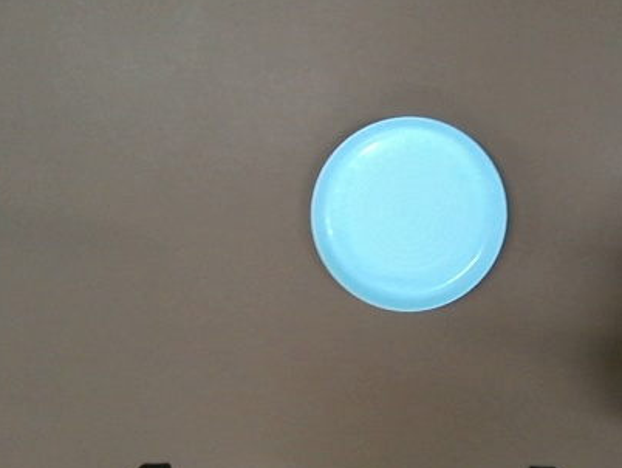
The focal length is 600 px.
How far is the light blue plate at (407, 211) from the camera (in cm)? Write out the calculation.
Real size: about 18.7 cm
Edges: (311, 214), (506, 214)
Size in pixels = 506 - 311 = 195 px
Distance = focal length * real size / size in pixels = 600 * 18.7 / 195 = 57.5 cm
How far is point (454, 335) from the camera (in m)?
0.61
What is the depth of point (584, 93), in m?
0.56
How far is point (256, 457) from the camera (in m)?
0.65
